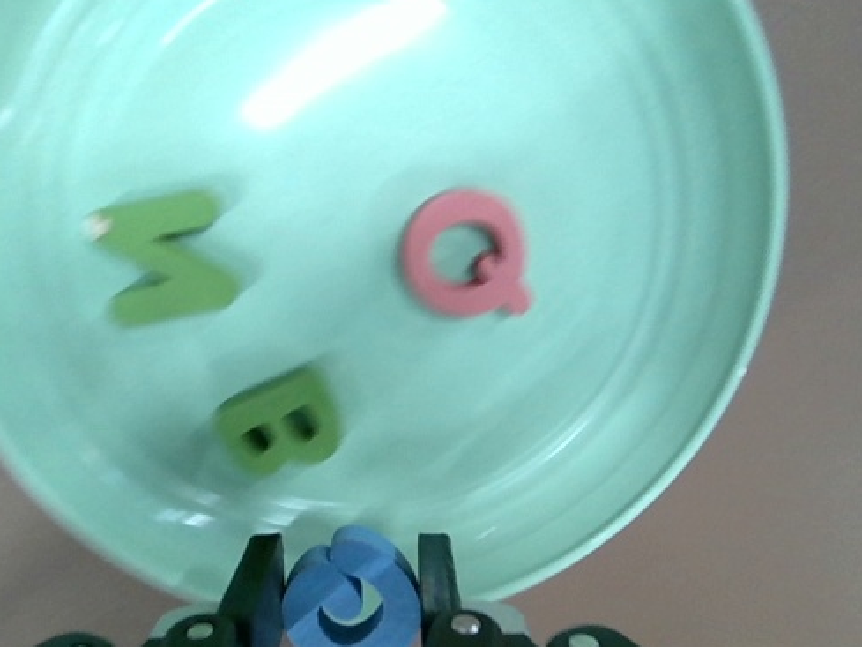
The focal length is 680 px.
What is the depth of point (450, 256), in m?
0.182
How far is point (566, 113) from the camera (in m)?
0.177
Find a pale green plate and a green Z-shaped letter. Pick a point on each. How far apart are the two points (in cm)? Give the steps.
Pale green plate: pixel (552, 53), depth ≈ 17.2 cm
Green Z-shaped letter: pixel (184, 284), depth ≈ 17.0 cm
Gap across the image ≈ 10.9 cm
Depth gap = 17.2 − 17.0 = 0.2 cm
Distance = √(gap across the image² + depth gap²) = √(10.9² + 0.2²) = 10.9 cm
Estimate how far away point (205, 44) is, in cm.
16.1
